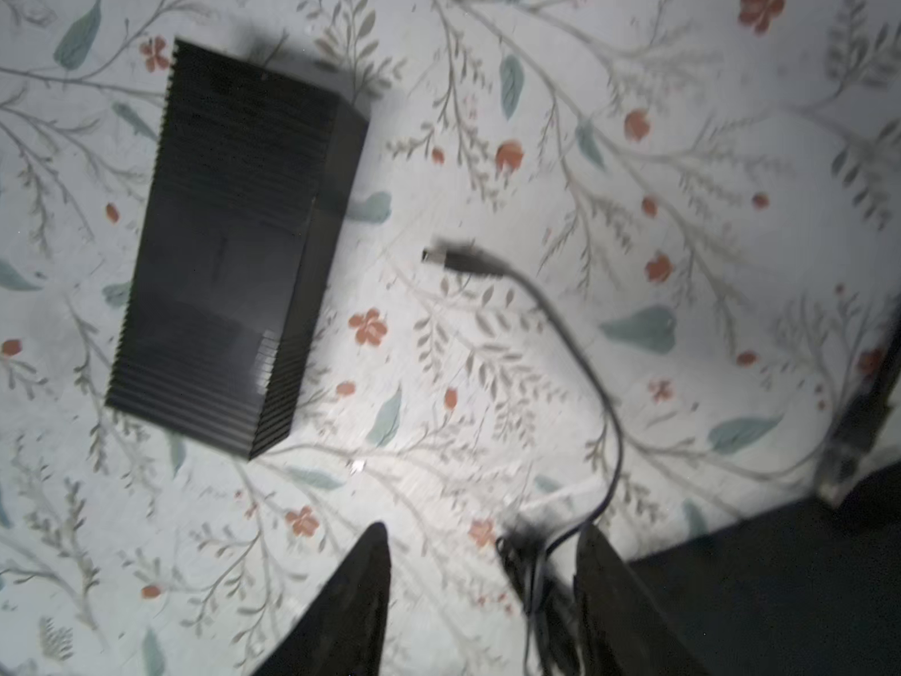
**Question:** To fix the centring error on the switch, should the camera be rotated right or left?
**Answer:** left

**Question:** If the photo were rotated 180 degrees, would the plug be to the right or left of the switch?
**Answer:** left

